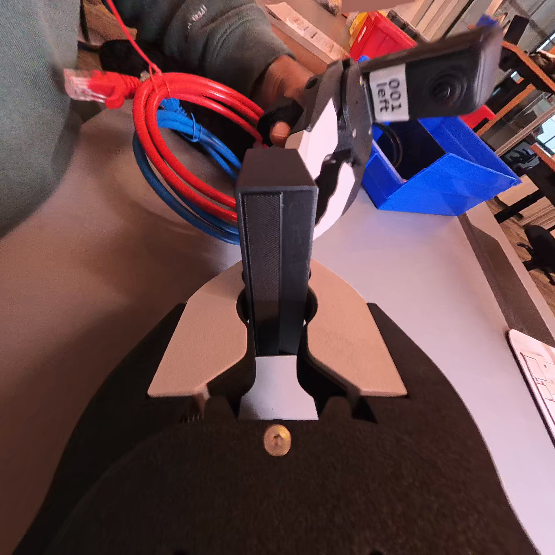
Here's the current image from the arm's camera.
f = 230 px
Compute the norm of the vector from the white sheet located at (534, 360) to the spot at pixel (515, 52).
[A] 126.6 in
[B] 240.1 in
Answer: [A]
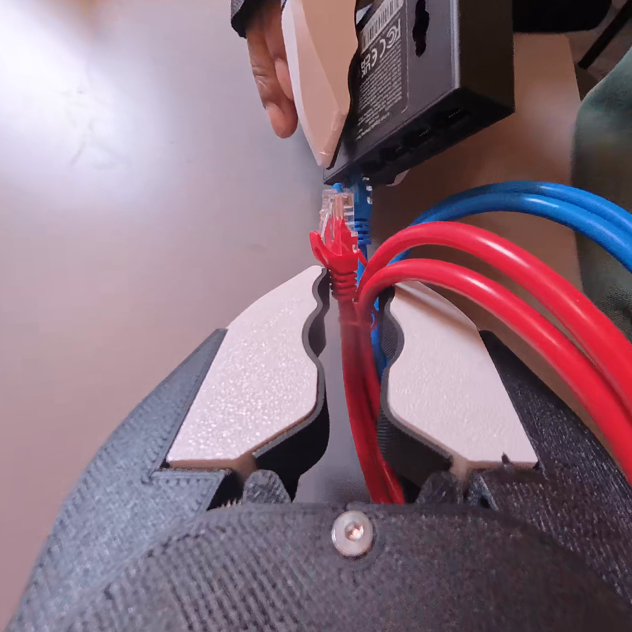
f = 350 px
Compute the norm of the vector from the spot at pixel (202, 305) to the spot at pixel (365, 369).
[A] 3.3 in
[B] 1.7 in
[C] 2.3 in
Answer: [A]
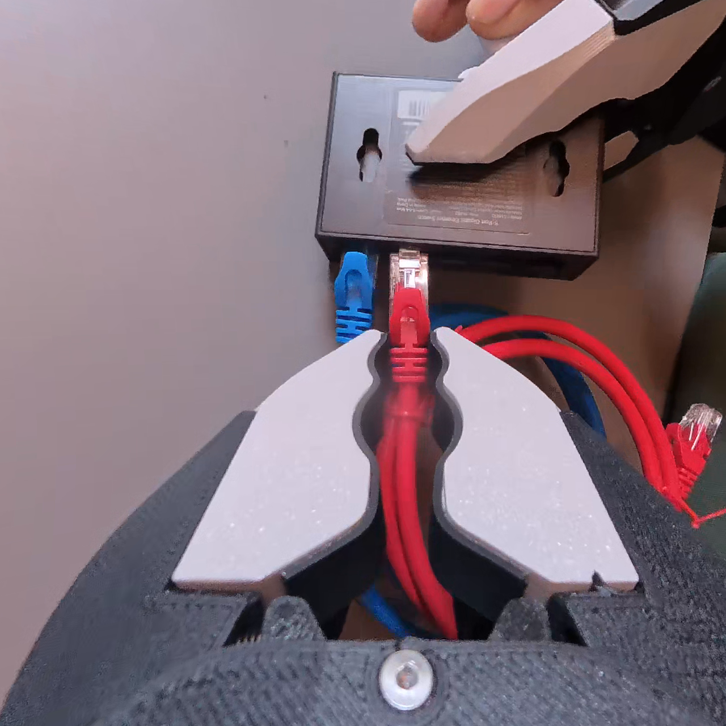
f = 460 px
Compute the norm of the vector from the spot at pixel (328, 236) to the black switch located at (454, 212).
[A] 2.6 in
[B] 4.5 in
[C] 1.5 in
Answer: [C]
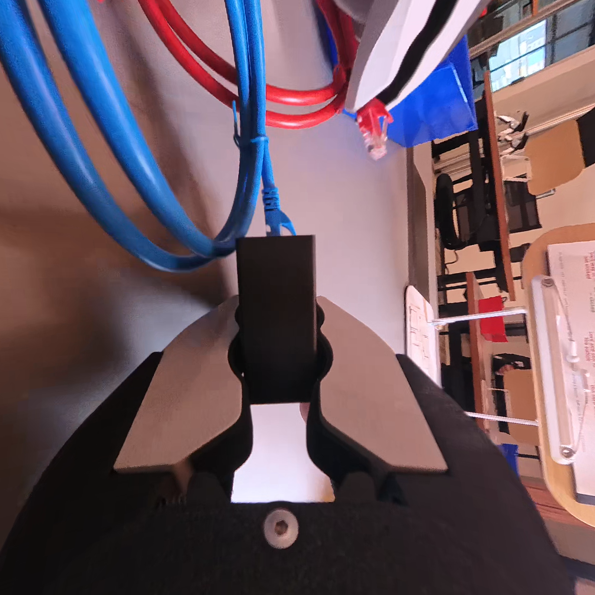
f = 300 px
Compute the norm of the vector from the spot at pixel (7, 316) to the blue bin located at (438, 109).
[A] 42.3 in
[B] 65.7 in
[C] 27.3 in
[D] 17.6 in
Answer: [D]
